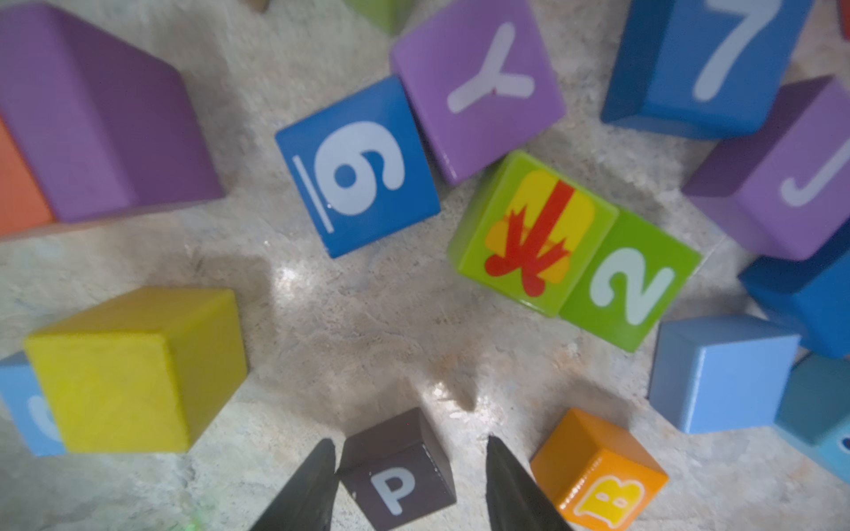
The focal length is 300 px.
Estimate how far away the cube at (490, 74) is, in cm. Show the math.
Actual span ≈ 2.9 cm
Opposite edges: (414, 111), (545, 49)
Span in the image = sqrt((545 - 414)^2 + (111 - 49)^2) = 145 px
Distance from the camera = focal length * actual span / span in the image = 300 * 2.9 / 145 = 6.0 cm
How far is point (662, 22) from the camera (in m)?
0.061
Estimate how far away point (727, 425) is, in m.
0.090
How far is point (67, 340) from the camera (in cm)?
6.1
